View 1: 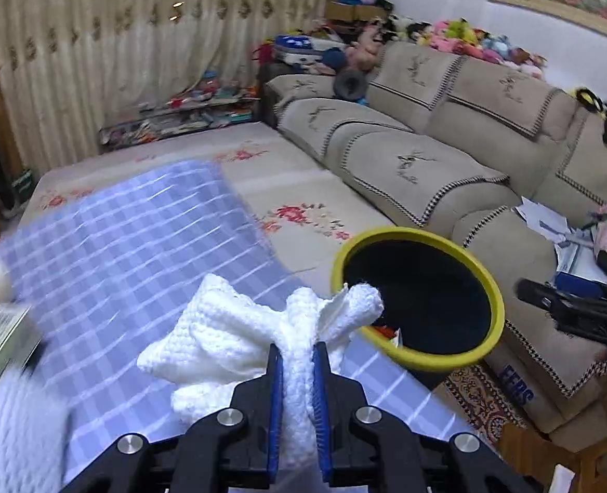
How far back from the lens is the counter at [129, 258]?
0.3 m

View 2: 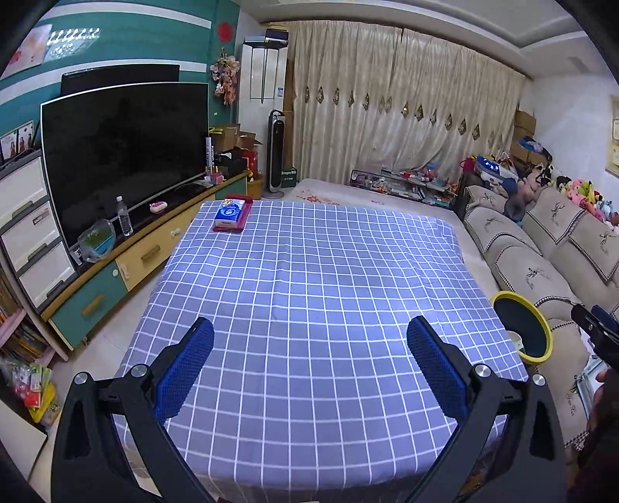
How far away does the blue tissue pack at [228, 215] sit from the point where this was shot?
0.5 m

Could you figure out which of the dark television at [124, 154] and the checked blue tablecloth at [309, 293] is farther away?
The dark television

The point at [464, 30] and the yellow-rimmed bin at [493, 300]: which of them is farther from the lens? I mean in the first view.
The point at [464, 30]

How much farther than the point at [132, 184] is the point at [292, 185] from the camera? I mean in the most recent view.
1.5 m

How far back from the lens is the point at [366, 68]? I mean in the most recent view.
2.1 m

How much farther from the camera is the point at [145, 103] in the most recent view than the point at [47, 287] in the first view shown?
0.8 m

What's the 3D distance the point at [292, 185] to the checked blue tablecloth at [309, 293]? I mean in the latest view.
2.5 m

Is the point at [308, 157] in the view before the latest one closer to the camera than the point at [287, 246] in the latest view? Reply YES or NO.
NO

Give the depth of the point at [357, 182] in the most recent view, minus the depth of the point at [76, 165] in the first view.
0.7 m

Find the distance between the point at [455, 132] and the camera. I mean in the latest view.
2.2 m

